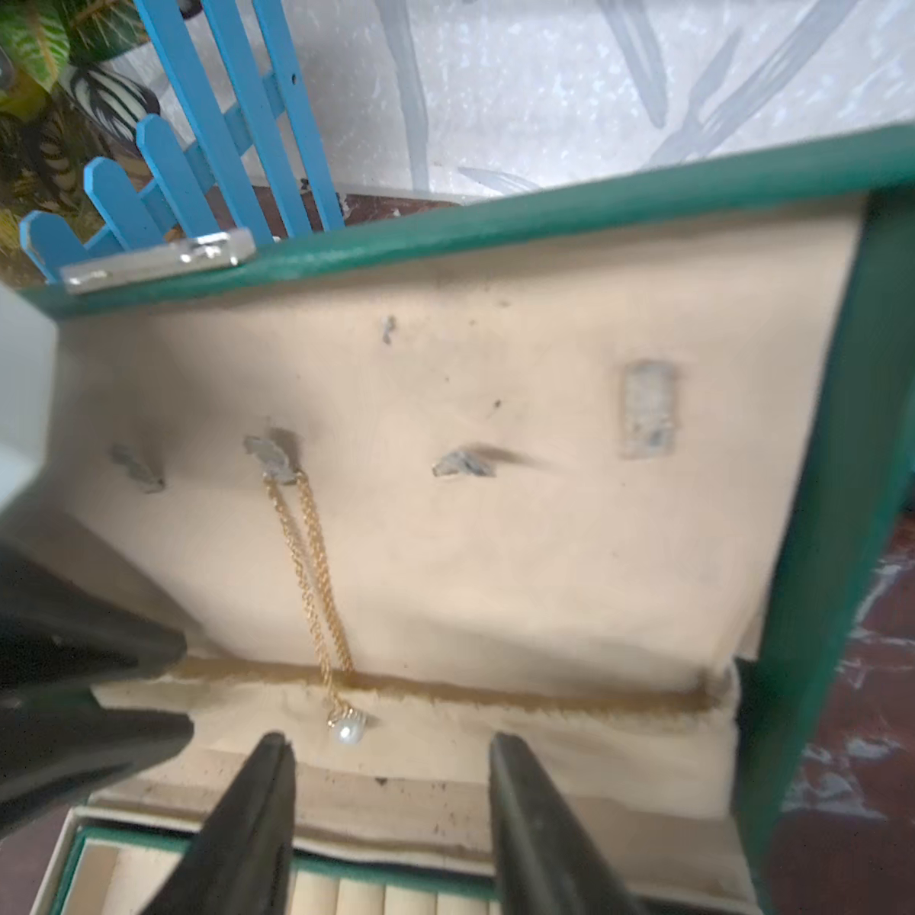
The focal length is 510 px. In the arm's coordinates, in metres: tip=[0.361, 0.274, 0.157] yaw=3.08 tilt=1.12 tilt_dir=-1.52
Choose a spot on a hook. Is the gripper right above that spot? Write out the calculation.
Hook: at (277, 459)
Going straight down, the gripper lands at: (458, 809)
Error right in the picture ≈ -0.023 m
Error up in the picture ≈ 0.056 m
Picture right, in the arm's axes = (cos(yaw), sin(yaw)) = (cos(3.08), sin(3.08)) = (-0.998, 0.062)
Picture up, in the arm's axes = (-sin(yaw), cos(yaw)) = (-0.062, -0.998)
Move = error right × picture right + error up × picture up = -0.023 × (-0.998, 0.062) + 0.056 × (-0.062, -0.998) = (0.019, -0.057) m
New position = tip + move = (0.361, 0.274) + (0.019, -0.057) = (0.380, 0.217) m
Distance to move = √(0.019² + (-0.057)²) = 0.060 m
Lined up (within 0.02 m)? 0.060 ≥ 0.02, so no
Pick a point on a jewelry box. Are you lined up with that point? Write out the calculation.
Jewelry box: at (823, 516)
Going straight down, the gripper lands at: (458, 809)
Error right in the picture ≈ 0.086 m
Error up in the picture ≈ 0.035 m
Picture right, in the arm's axes = (cos(yaw), sin(yaw)) = (cos(3.08), sin(3.08)) = (-0.998, 0.062)
Picture up, in the arm's axes = (-sin(yaw), cos(yaw)) = (-0.062, -0.998)
Move = error right × picture right + error up × picture up = 0.086 × (-0.998, 0.062) + 0.035 × (-0.062, -0.998) = (-0.088, -0.030) m
New position = tip + move = (0.361, 0.274) + (-0.088, -0.030) = (0.273, 0.244) m
Distance to move = √((-0.088)² + (-0.030)²) = 0.093 m
Lined up (within 0.02 m)? 0.093 ≥ 0.02, so no
